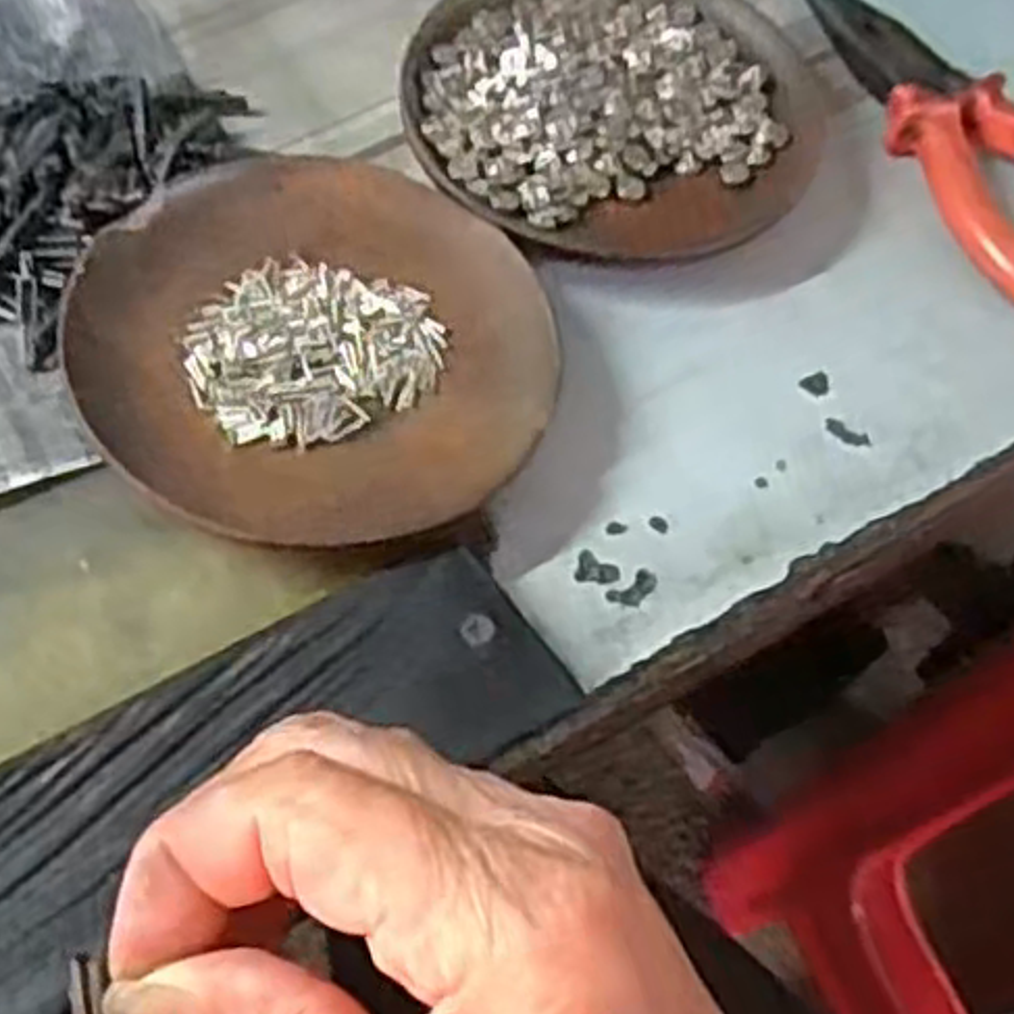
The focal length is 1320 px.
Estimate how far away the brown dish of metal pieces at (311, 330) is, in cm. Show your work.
Opposite edges: (59, 352), (559, 352)
Real span ≈ 12.2 cm
Span in pixels = 559 − 59 = 500 px
Depth = focal length × real span ÷ span in pixels = 1320 × 12.2 ÷ 500 = 32.2 cm
